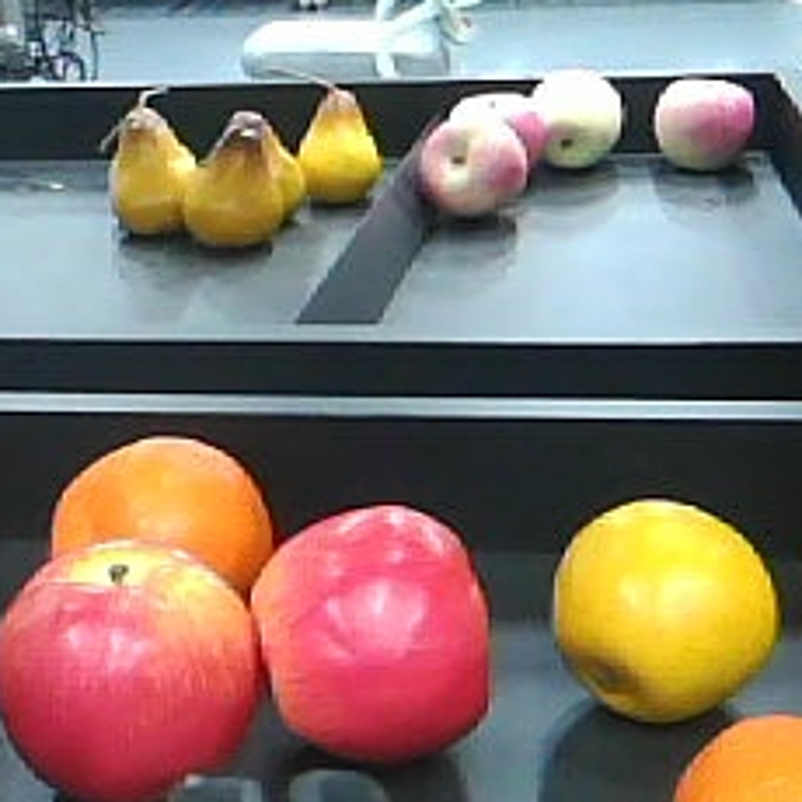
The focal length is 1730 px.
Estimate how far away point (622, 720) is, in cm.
66.0
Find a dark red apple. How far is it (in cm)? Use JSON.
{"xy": [367, 601], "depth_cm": 58.8}
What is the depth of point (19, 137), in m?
1.555
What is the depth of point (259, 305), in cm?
115.7
